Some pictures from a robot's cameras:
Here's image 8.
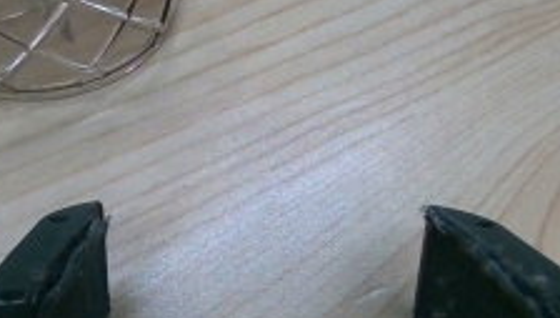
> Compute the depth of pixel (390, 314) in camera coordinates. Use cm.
10.8 cm.
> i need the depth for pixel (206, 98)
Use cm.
13.5 cm.
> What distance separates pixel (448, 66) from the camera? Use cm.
15.0 cm.
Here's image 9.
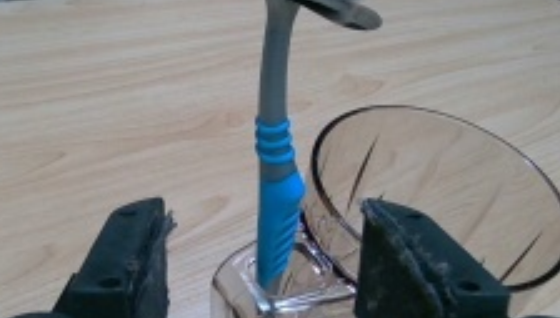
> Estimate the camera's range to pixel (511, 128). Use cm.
39.4 cm.
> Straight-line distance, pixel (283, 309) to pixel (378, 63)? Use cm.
31.3 cm.
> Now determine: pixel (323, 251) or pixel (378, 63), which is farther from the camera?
Pixel (378, 63).
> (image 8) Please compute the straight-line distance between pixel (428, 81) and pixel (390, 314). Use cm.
6.5 cm.
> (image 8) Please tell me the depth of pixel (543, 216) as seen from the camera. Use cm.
12.5 cm.
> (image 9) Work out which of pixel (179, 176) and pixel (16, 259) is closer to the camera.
Pixel (16, 259).
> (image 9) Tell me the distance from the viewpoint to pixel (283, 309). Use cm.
14.0 cm.
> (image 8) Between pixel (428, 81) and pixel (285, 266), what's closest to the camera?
Pixel (285, 266).
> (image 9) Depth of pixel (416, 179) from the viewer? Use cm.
21.0 cm.
